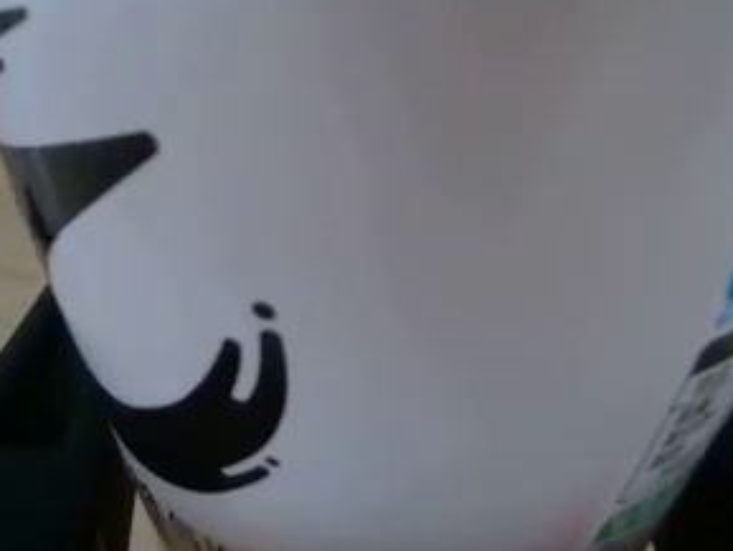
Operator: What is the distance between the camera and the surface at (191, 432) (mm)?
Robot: It's about 72 mm away.
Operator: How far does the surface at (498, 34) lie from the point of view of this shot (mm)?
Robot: Depth: 51 mm.
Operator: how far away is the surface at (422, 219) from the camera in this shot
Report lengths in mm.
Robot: 56 mm.
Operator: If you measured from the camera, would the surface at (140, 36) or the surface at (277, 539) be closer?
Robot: The surface at (140, 36), I think.
